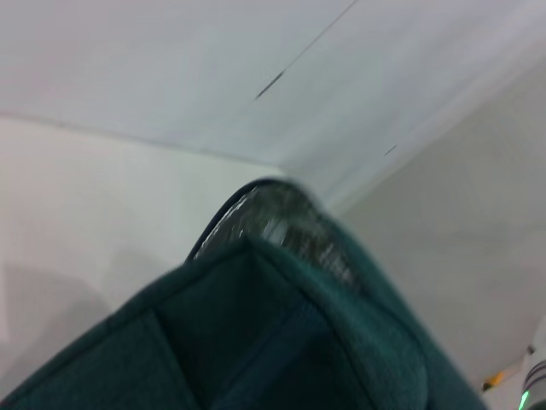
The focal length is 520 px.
Q1. From this vantage point, how far off is the spot at pixel [15, 154]? I need it in cm.
A1. 39.9cm.

Q2. From this vantage point, how far off is the spot at pixel [110, 218]? I need it in cm.
A2. 44.3cm.

Q3. From this vantage point, how far off is the spot at pixel [489, 348]? I need it in cm.
A3. 152.8cm.

Q4. From this vantage point, how far off is the spot at pixel [453, 90]? I need it in cm.
A4. 112.3cm.

Q5. From this vantage point, how far off is the spot at pixel [498, 166]? I need it in cm.
A5. 144.7cm.

Q6. From this vantage point, how far off is the spot at pixel [29, 145]? I need it in cm.
A6. 41.9cm.

Q7. I'd like the distance from the camera to the spot at pixel [97, 289]. I need it in cm.
A7. 38.0cm.

